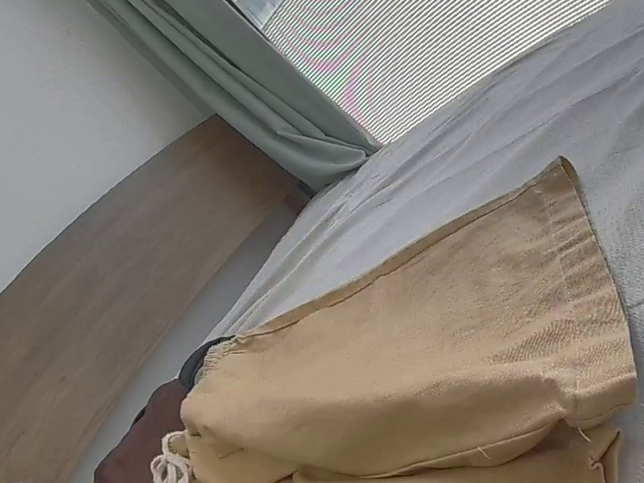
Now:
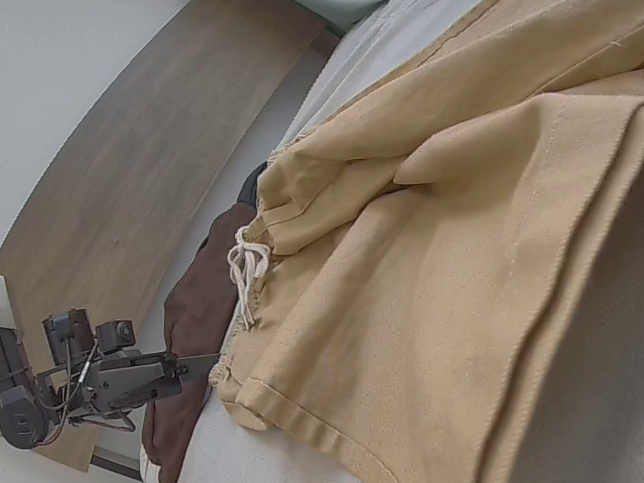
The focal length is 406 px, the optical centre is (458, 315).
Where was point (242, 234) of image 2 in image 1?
[168, 441]
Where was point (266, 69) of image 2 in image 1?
[235, 221]
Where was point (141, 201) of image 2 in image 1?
[92, 340]
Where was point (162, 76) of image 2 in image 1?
[133, 215]
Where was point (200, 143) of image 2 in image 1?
[159, 289]
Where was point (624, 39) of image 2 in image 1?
[492, 449]
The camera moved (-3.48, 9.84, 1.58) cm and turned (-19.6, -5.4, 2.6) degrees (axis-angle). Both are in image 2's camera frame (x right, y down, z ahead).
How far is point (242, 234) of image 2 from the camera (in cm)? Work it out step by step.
Match in image 1: (168, 441)
Lens distortion: too large to triangulate
Depth by eye ≈ 39.7 cm
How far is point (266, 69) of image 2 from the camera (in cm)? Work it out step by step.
Match in image 1: (235, 221)
Lens distortion: too large to triangulate
Depth by eye ≈ 104.6 cm
